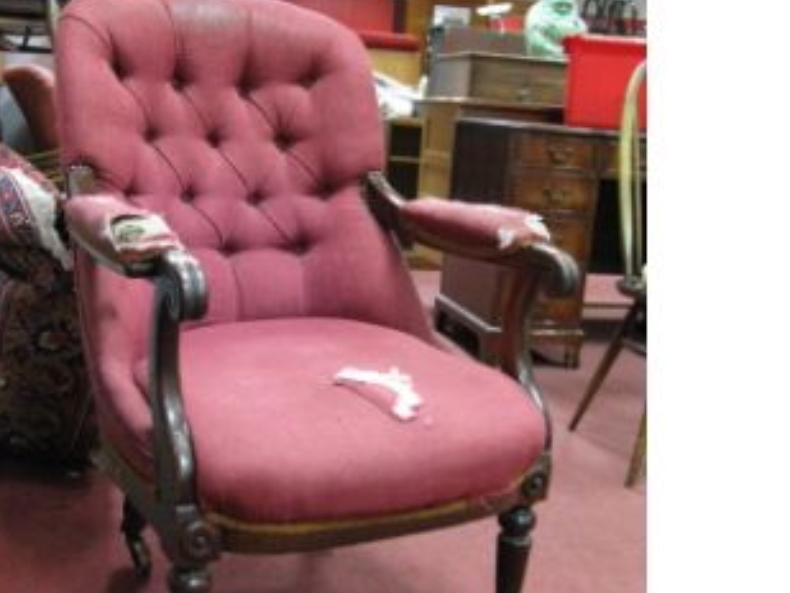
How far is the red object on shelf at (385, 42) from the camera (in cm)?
566.2
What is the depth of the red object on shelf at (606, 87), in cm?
297.3
